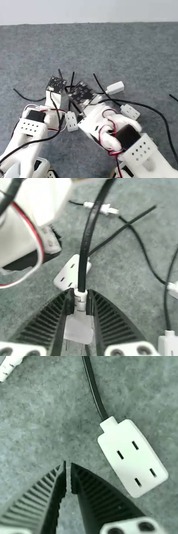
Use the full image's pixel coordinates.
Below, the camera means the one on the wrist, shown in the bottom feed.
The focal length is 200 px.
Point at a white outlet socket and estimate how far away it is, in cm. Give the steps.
Location: (133, 457)
Edge pixels: (107, 419), (152, 489)
Size in the image = sqrt((152 - 107)^2 + (489 - 419)^2) = 83 px
Real size ≈ 5.1 cm
Distance = focal length * real size / size in the image = 200 * 5.1 / 83 = 12.3 cm
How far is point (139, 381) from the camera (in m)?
0.12
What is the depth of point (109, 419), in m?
0.12
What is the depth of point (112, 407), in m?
0.13
